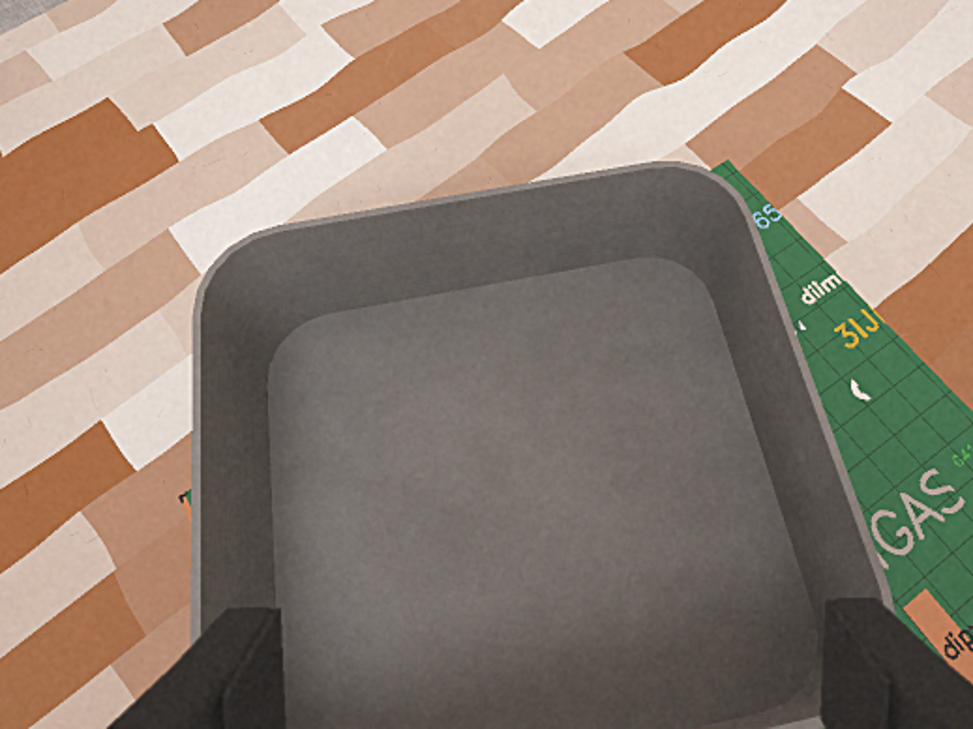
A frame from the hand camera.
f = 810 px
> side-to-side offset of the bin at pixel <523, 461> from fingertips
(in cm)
Left: 0.7cm.
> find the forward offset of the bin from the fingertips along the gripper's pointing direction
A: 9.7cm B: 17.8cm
B: 17.8cm
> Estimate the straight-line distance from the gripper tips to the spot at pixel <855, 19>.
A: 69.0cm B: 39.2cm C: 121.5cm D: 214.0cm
B: 39.2cm
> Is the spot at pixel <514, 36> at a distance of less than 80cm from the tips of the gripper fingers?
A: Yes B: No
A: Yes
